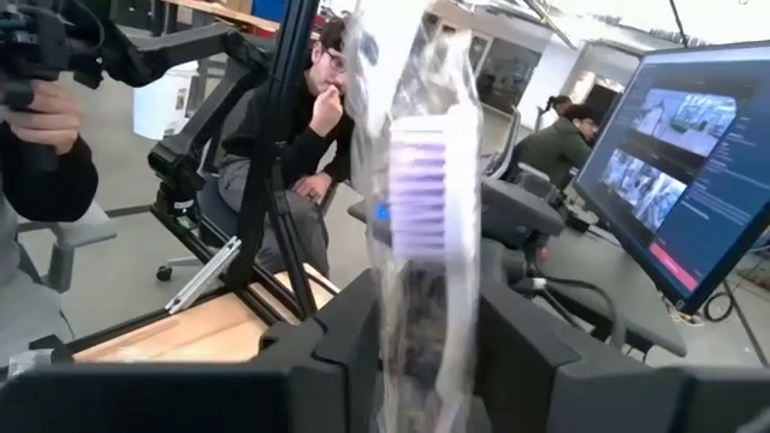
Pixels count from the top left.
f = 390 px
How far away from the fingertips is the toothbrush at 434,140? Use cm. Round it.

5 cm

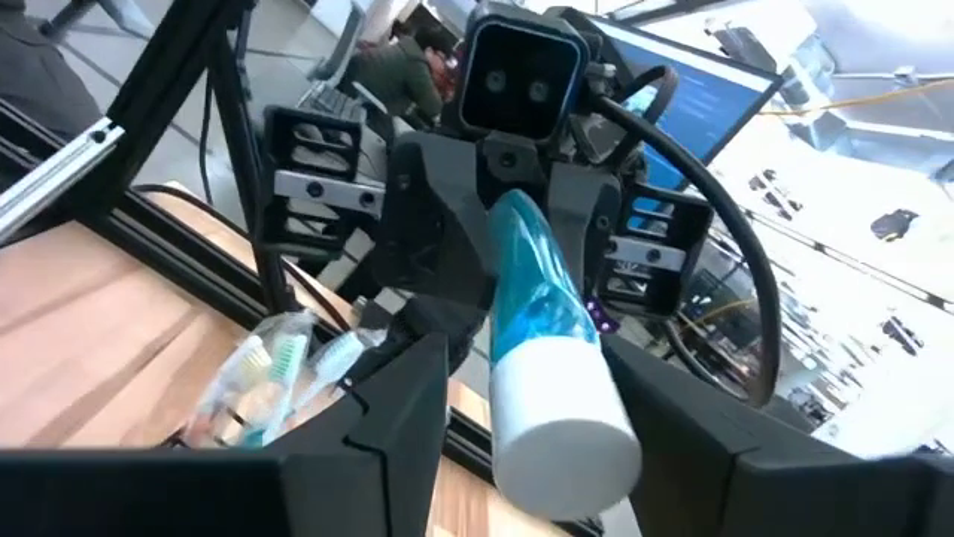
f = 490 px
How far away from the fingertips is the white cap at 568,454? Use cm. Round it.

4 cm

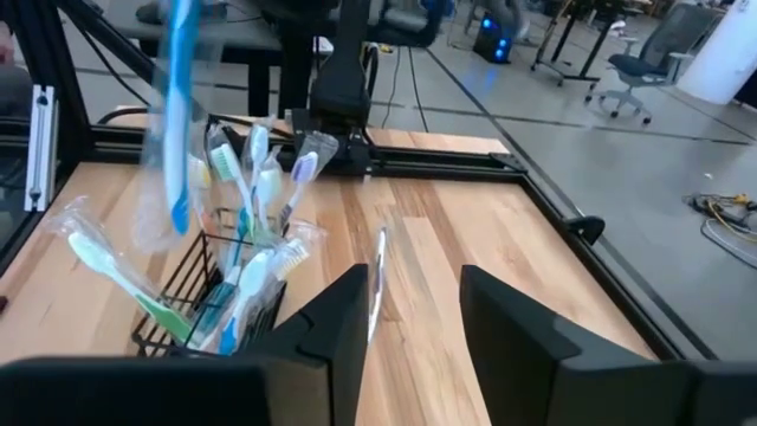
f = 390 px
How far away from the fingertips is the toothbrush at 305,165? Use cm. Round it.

22 cm

